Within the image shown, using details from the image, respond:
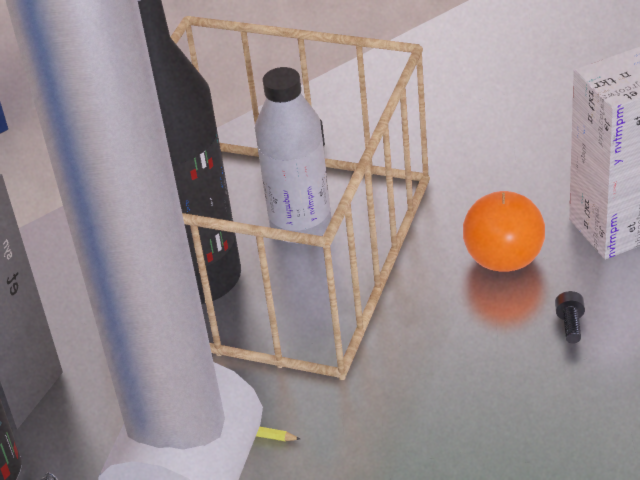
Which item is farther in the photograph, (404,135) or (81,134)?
(404,135)

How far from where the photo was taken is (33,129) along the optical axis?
9.320ft

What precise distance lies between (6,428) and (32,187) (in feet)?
5.467

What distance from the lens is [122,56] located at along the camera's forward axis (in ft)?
2.340

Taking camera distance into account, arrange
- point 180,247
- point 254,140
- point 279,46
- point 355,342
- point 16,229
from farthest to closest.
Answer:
point 279,46, point 254,140, point 355,342, point 16,229, point 180,247

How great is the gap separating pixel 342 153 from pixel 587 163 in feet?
0.835

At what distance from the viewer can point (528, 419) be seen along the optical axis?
1118mm

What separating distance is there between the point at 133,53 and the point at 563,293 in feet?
1.822

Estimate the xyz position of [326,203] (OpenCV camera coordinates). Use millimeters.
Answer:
(6, -31, 1274)

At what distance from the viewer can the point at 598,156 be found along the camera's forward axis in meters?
1.178

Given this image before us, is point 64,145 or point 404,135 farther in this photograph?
point 404,135

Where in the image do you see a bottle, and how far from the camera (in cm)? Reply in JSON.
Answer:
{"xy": [292, 156], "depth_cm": 121.7}

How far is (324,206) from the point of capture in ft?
4.172

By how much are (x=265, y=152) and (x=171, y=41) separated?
0.506 feet

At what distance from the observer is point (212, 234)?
1.197 meters

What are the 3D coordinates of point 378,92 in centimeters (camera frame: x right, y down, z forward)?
(5.6, -14.0, 142.7)

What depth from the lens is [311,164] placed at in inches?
48.46

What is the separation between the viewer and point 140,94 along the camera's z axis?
2.409ft
